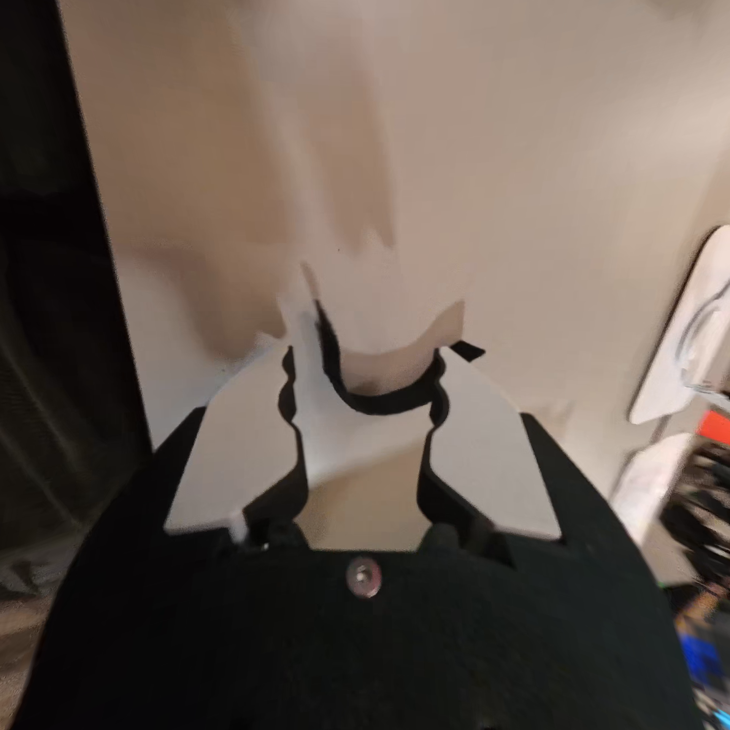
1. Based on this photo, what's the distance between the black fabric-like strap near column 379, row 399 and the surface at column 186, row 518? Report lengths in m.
Best guess: 0.130 meters.
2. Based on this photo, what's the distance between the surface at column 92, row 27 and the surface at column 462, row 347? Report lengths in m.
Best guess: 0.201 meters.
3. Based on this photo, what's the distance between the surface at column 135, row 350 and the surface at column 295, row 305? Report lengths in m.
Best guess: 0.067 meters.
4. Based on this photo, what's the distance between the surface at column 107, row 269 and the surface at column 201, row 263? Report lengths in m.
Best guess: 0.095 meters.
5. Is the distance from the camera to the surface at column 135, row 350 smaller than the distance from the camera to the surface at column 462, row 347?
yes
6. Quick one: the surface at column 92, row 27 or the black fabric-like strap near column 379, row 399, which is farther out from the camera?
Farther: the black fabric-like strap near column 379, row 399
